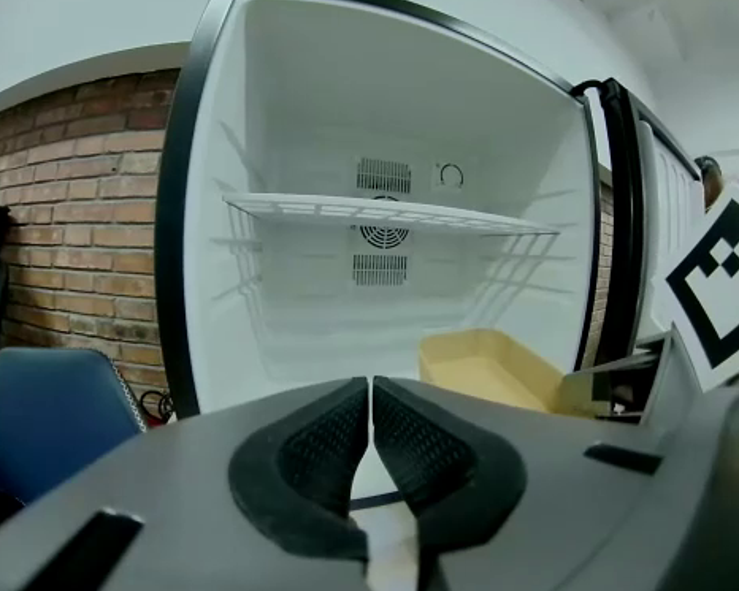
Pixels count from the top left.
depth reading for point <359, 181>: 341 millimeters
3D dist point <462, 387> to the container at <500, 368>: 56 millimeters
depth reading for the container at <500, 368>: 248 millimeters
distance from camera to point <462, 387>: 230 millimeters
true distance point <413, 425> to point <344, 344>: 317 millimeters
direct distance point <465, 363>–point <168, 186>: 311 millimeters
